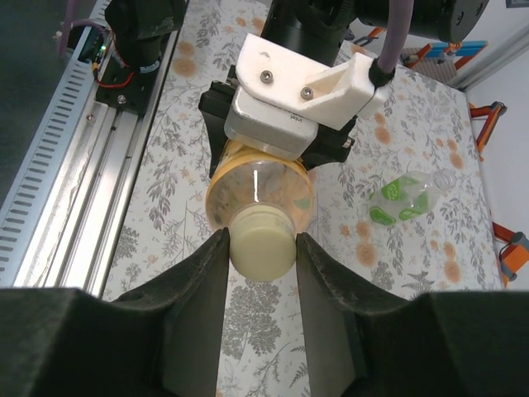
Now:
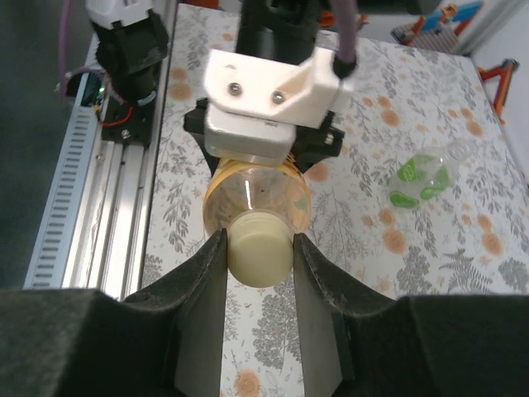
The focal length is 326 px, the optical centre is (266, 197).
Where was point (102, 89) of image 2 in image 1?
[103, 47]
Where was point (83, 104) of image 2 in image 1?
[80, 59]
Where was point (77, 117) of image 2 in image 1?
[72, 70]
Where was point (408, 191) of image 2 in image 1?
[388, 209]
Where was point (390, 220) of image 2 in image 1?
[366, 233]
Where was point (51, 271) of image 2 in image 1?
[20, 227]
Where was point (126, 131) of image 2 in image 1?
[122, 97]
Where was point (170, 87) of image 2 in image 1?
[175, 60]
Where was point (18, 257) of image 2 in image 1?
out of view
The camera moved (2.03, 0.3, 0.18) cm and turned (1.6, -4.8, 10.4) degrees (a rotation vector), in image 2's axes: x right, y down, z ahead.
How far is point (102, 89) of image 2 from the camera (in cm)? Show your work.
In image 1: (103, 47)
Lens distortion: small
With the camera's turn undone = (103, 47) rotated by (-1.6, 4.8, -10.4) degrees = (115, 91)
Parallax in x = 115 − 102 = 13 px
Pixels from centre = 115 − 266 = -151 px
Depth = (focal length × move right − pixels from centre × move ahead) ÷ parallax = (326 × 2.03 − (-151) × 0.18) ÷ 13 = (661.78 − (-27.18)) ÷ 13 = 688.96 ÷ 13 = 53.0 cm
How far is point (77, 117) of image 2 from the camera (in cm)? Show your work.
In image 1: (72, 70)
Lens distortion: small
With the camera's turn undone = (72, 70) rotated by (-1.6, 4.8, -10.4) degrees = (91, 118)
Parallax in x = 91 − 77 = 14 px
Pixels from centre = 91 − 266 = -175 px
Depth = (focal length × move right − pixels from centre × move ahead) ÷ parallax = (326 × 2.03 − (-175) × 0.18) ÷ 14 = (661.78 − (-31.5)) ÷ 14 = 693.28 ÷ 14 = 49.5 cm
